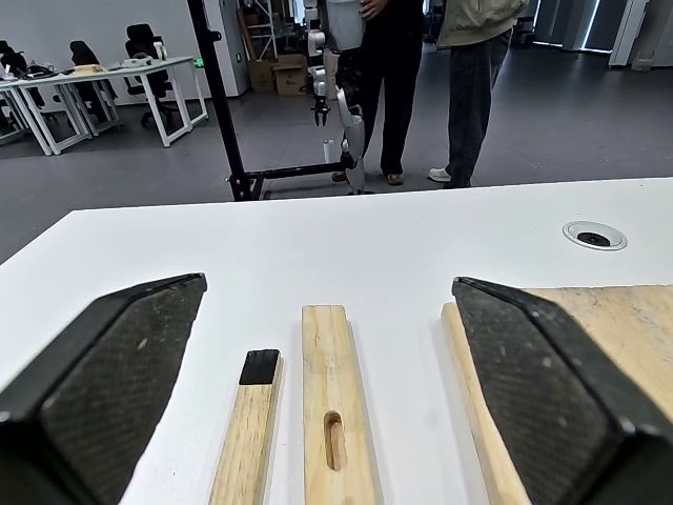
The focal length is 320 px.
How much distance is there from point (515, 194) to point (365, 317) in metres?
0.305

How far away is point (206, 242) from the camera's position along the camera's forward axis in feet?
1.289

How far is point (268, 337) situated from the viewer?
0.878ft

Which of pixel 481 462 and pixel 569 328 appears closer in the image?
pixel 569 328

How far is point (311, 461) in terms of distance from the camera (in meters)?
0.166

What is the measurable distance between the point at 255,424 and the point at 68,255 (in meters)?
0.361

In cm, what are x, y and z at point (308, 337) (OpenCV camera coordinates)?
(-2.1, 4.9, 23.1)

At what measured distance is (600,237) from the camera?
0.346 m

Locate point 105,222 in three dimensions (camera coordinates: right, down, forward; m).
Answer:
(-0.327, -0.066, 0.451)

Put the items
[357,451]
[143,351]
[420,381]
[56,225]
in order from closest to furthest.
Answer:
[143,351]
[357,451]
[420,381]
[56,225]

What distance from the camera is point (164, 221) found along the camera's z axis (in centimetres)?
44.3

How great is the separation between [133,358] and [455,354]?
202 mm

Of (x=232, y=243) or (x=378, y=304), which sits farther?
(x=232, y=243)

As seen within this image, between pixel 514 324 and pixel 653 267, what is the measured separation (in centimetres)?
35.5

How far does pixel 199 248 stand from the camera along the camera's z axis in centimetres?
38.3

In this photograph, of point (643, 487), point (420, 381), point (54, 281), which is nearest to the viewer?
point (643, 487)

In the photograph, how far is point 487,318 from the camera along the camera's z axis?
0.077 m

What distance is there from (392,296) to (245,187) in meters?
1.621

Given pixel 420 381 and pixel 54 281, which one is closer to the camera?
pixel 420 381

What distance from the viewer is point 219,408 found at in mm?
220

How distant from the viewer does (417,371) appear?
9.06 inches

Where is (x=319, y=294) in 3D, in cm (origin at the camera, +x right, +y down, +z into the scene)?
(-1.7, 2.4, 30.6)

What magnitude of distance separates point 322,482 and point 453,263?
0.240 metres
